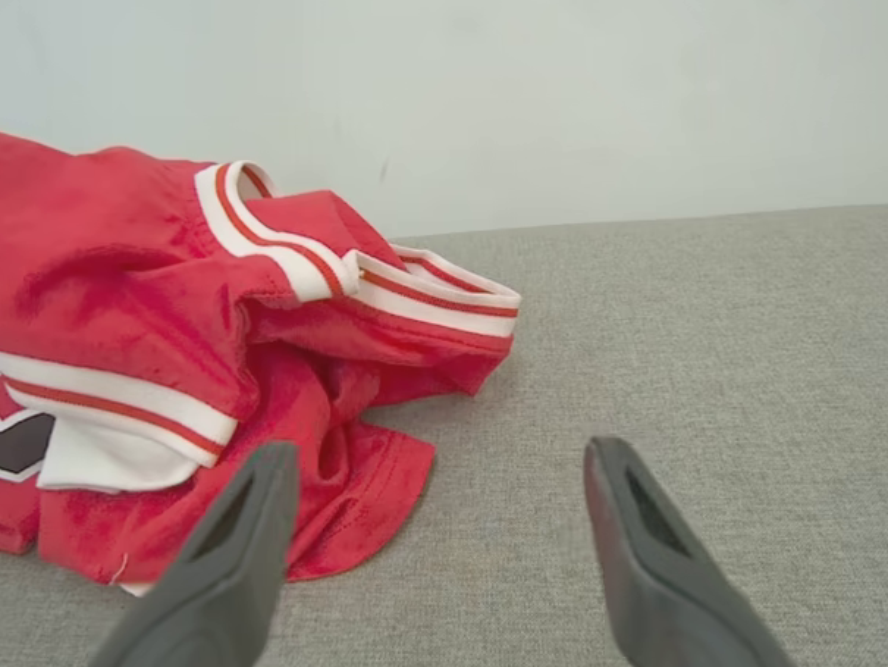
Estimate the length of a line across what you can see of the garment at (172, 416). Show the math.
True size ≈ 14.7 cm
Opposite edges: (122, 584), (249, 165)
Apparent size = √((249 − 122)² + (584 − 165)²) = 438 px
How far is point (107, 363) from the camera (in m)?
0.21
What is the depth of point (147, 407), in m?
0.21
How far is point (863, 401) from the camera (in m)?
0.27
